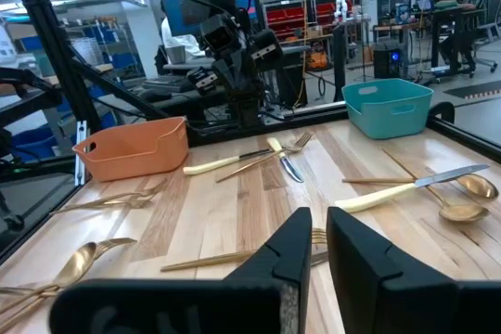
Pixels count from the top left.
The left/right displacement of the knife handle at (x=359, y=203) relative to the tool tip is 8 centimeters right.
